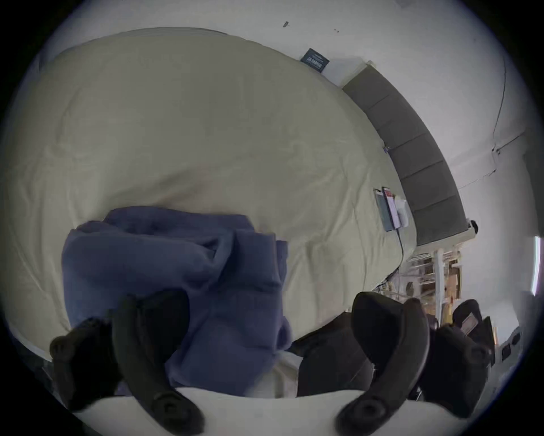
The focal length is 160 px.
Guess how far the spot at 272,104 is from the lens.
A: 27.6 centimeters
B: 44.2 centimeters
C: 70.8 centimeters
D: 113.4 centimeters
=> A
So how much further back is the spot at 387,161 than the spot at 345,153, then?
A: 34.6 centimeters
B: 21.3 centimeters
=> B
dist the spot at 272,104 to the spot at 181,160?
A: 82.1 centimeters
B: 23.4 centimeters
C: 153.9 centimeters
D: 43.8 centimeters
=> B
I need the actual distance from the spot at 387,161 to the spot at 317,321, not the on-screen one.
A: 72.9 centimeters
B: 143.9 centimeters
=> A
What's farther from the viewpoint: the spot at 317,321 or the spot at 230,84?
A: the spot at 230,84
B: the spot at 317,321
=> A
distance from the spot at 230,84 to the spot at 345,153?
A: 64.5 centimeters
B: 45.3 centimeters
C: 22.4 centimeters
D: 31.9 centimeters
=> D
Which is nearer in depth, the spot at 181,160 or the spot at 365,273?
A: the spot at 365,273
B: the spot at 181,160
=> B
